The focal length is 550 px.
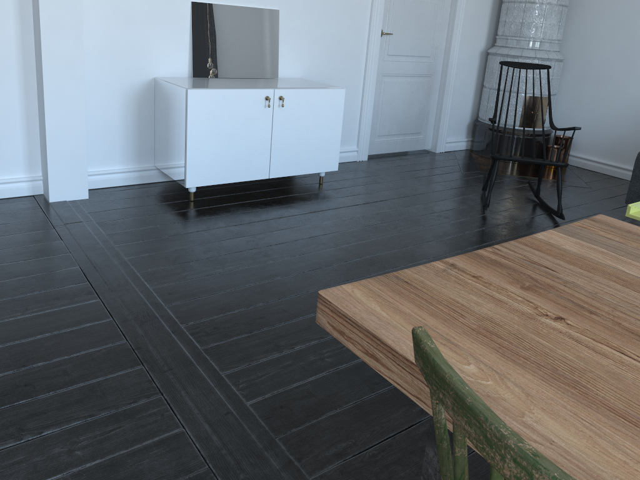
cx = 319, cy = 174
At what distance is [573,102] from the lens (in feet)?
17.9

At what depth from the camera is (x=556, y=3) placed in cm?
507

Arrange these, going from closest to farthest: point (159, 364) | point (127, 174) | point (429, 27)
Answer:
point (159, 364) → point (127, 174) → point (429, 27)

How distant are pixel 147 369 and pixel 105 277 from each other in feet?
2.40

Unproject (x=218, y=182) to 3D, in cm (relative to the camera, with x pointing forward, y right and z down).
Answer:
(354, -65, 5)

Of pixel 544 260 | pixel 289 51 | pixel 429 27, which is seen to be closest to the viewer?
pixel 544 260

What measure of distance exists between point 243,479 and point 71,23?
264 centimetres

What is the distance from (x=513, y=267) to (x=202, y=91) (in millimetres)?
2510

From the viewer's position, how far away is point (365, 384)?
189cm

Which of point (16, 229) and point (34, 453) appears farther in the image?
point (16, 229)

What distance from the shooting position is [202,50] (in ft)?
12.5

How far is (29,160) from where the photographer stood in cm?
337

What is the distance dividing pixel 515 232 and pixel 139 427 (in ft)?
8.56

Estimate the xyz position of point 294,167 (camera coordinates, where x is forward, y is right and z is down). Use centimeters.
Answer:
(387, -18, -5)

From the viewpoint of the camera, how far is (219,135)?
3.46 m

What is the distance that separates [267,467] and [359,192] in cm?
265

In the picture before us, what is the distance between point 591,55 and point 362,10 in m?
2.38

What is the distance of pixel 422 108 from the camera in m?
5.38

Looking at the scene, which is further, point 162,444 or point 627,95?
point 627,95

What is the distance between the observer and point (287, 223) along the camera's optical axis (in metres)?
3.31

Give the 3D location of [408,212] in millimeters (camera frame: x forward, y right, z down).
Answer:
(3700, 595, 254)

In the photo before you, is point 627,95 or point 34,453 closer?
point 34,453

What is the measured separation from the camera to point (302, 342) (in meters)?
2.10
